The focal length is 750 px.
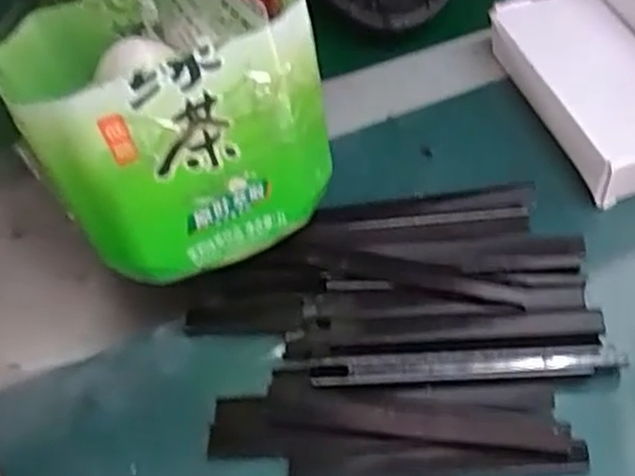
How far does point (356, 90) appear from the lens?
0.415 meters

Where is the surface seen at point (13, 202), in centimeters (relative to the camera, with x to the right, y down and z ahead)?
(-14.2, -2.0, 38.9)

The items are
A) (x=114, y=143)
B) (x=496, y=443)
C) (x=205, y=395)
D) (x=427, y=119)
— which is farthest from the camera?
(x=427, y=119)

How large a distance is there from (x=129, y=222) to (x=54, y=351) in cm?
9.1

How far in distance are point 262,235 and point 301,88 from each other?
0.210 feet

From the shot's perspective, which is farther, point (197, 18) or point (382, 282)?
point (382, 282)

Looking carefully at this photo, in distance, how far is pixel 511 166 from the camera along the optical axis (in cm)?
36.5

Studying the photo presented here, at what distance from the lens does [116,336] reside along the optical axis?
1.141 feet

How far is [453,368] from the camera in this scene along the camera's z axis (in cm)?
30.1

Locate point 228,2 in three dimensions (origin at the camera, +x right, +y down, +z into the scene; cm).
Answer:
(-2.9, -7.9, 25.0)

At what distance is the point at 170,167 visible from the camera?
0.886 feet

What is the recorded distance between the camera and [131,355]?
1.115ft

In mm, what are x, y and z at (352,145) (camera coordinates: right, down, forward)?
(19, -49, 387)

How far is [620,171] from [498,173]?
0.202 ft

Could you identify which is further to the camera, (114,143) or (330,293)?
(330,293)

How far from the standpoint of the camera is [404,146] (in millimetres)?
383

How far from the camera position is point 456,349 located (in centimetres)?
30.1

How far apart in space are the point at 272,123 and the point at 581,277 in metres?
0.151

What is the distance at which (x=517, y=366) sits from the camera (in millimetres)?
300

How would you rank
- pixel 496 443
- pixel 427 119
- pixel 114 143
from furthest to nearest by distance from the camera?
1. pixel 427 119
2. pixel 496 443
3. pixel 114 143

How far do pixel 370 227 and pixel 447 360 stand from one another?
0.075 m

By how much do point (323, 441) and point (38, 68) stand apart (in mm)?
182

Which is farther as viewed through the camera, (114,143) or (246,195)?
(246,195)
